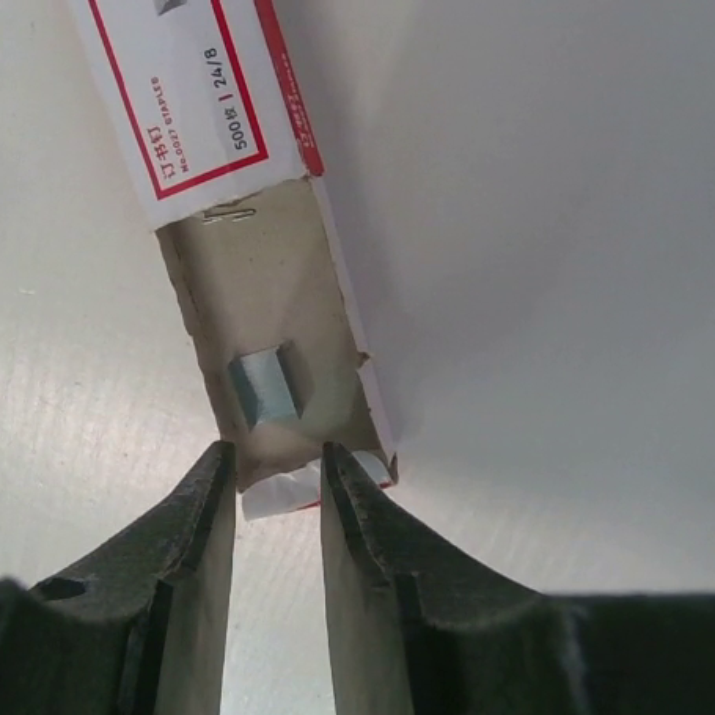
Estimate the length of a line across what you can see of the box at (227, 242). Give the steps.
Real size ≈ 3.8 cm
Opposite edges: (165, 263), (329, 210)
Apparent size = √((329 - 165)² + (263 - 210)²) = 172 px
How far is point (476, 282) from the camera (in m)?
0.145
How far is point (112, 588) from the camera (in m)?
0.073
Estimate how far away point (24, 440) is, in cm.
17.9
